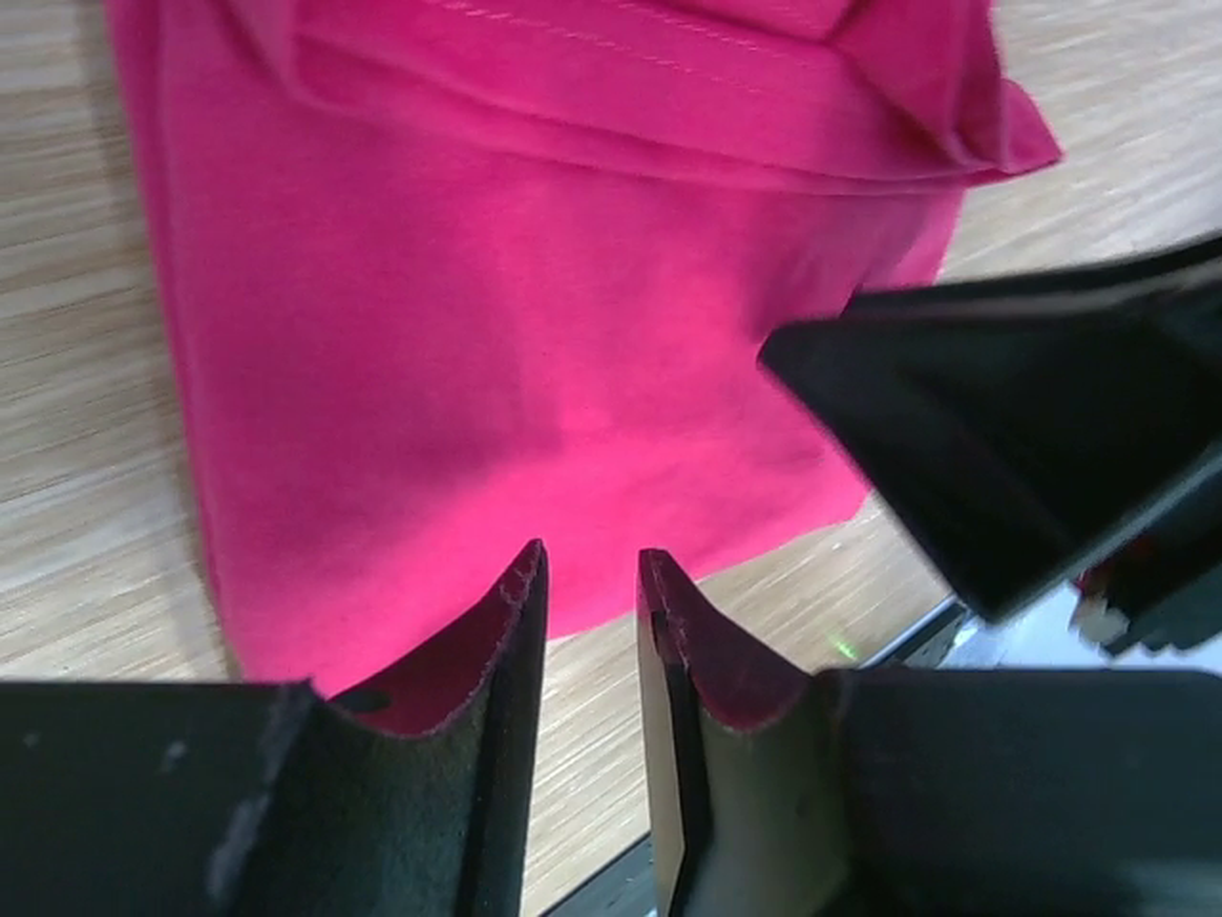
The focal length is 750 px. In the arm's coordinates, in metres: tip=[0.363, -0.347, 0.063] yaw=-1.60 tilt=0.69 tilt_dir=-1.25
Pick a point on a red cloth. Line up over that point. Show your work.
Red cloth: pixel (482, 247)
Where the gripper would land: (517, 481)
Error right in the picture ≈ -0.002 m
Error up in the picture ≈ 0.054 m
Picture right, in the arm's axes = (cos(yaw), sin(yaw)) = (cos(-1.60), sin(-1.60)) = (-0.029, -1.000)
Picture up, in the arm's axes = (-sin(yaw), cos(yaw)) = (1.000, -0.029)
Move = error right · picture right + error up · picture up = -0.002 · (-0.029, -1.000) + 0.054 · (1.000, -0.029) = (0.054, 0.000) m
New position = tip + move = (0.363, -0.347) + (0.054, 0.000) = (0.417, -0.347) m
Length of the move = √(0.054² + 0.000²) = 0.054 m
Lined up before moving (within 0.02 m)? 0.054 ≥ 0.02, so no
